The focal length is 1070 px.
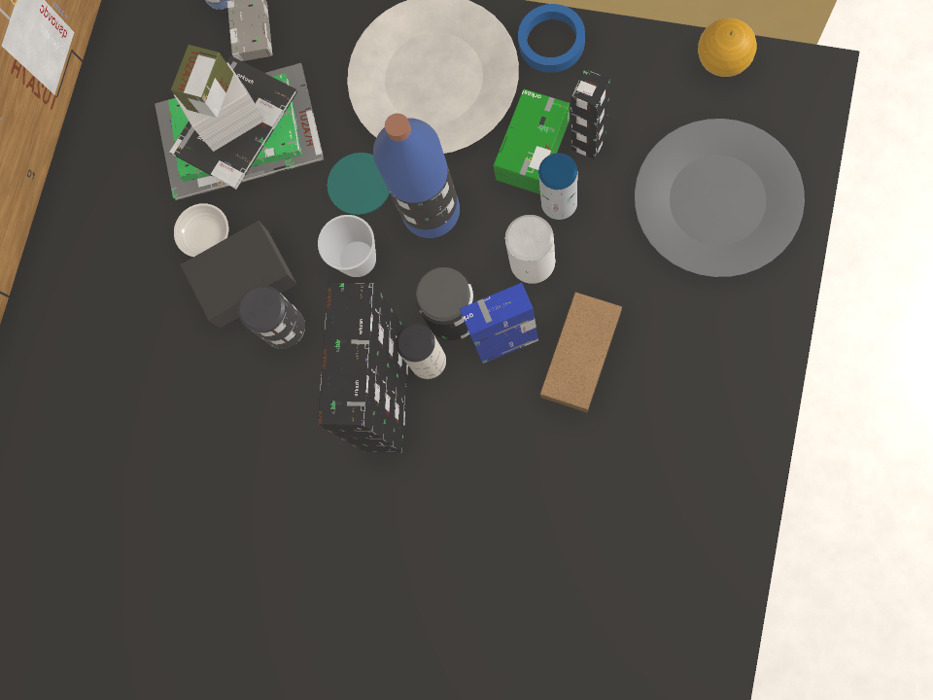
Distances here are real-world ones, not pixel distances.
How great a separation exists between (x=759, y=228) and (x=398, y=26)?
63.1cm

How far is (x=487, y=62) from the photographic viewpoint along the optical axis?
163.6cm

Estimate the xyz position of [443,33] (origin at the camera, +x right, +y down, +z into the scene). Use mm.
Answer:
(-35, -490, 1657)

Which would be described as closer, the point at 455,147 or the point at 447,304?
the point at 447,304

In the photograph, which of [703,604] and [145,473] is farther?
[145,473]

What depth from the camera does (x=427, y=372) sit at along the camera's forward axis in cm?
150.1

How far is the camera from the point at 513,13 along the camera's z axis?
1657mm

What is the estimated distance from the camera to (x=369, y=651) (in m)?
1.479

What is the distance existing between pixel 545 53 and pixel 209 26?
539 millimetres

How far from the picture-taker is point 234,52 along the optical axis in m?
1.661

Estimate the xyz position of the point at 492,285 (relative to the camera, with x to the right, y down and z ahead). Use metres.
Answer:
(0.038, -0.095, 1.570)

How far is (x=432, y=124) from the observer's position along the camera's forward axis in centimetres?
162.7

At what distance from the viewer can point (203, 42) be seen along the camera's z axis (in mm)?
1700

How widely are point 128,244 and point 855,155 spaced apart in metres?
1.702

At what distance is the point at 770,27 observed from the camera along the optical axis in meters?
2.174

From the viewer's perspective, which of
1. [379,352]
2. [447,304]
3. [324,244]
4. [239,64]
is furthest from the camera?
[239,64]

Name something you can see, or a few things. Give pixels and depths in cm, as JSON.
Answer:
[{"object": "bottle", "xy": [417, 175], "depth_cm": 136.2}]

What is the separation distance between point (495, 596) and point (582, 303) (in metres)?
0.427
